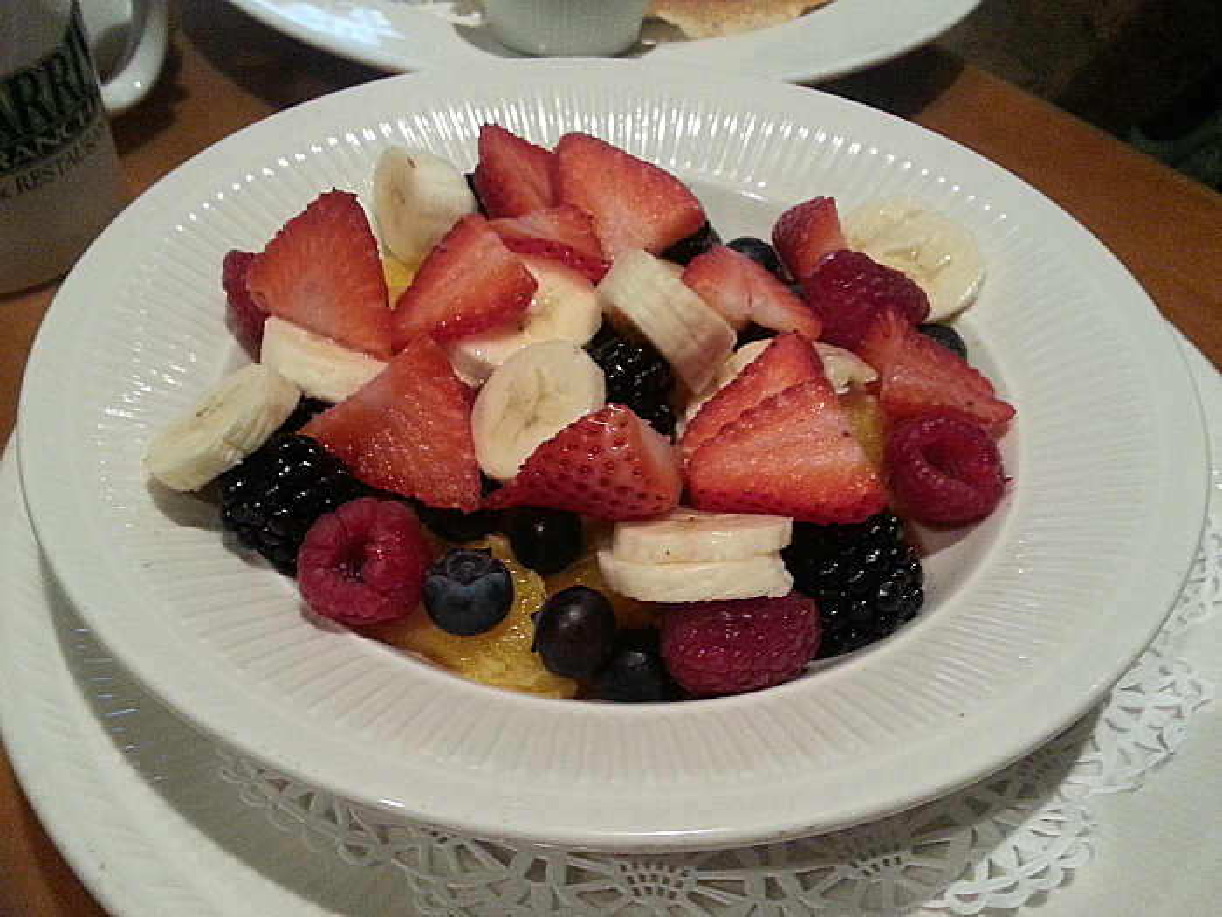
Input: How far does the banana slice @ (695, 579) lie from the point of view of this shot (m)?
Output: roughly 0.306 m
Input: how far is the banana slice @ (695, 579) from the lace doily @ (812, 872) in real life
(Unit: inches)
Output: roughly 2.3 in
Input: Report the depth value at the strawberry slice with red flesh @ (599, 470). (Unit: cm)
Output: roughly 31.2 cm
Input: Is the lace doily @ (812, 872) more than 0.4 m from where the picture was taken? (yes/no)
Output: no
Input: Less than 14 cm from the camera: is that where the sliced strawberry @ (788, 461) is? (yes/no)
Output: no
